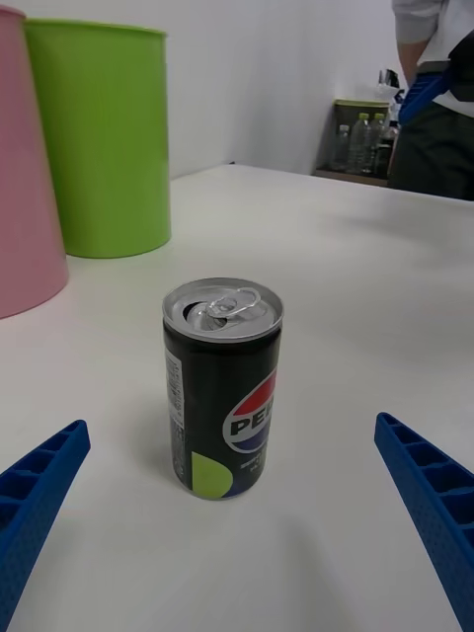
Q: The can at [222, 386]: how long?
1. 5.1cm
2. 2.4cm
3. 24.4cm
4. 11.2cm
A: 4
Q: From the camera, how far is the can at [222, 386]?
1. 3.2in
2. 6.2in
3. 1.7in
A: 2
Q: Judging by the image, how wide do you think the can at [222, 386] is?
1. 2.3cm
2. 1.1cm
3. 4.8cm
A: 3
